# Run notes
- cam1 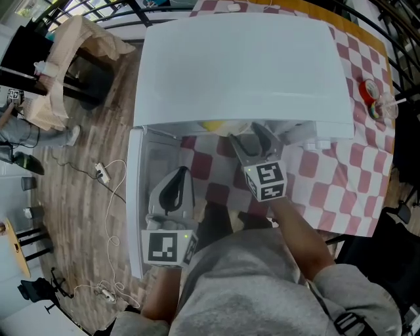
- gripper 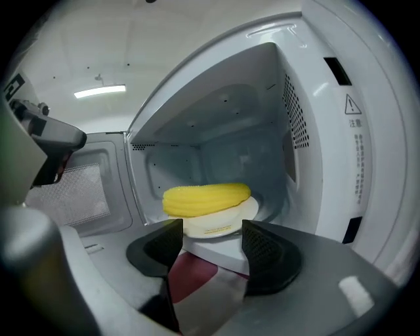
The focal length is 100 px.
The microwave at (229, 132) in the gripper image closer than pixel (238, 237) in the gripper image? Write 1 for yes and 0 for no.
0
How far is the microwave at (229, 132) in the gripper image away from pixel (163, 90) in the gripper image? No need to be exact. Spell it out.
Twenty-two centimetres.
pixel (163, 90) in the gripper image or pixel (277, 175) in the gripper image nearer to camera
Pixel (163, 90) in the gripper image.
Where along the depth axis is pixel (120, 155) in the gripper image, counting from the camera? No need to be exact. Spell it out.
Seventeen centimetres.
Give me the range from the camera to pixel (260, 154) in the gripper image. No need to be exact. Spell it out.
Twenty-seven centimetres.
